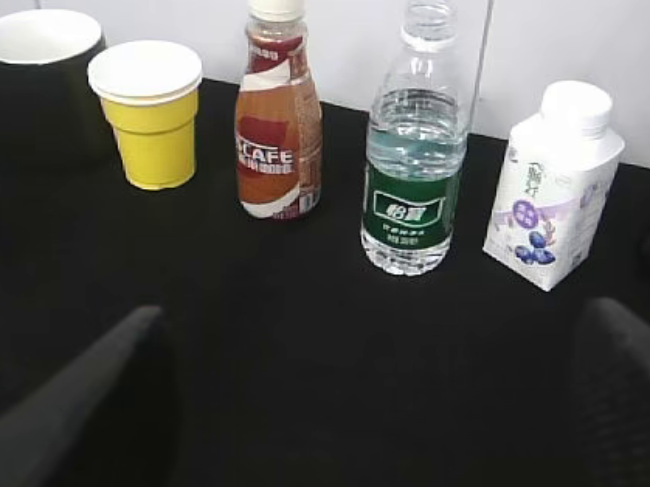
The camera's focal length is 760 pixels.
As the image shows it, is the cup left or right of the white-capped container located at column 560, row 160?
left

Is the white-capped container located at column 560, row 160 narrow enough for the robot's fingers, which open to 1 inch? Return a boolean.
False

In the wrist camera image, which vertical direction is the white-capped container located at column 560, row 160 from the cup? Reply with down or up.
down

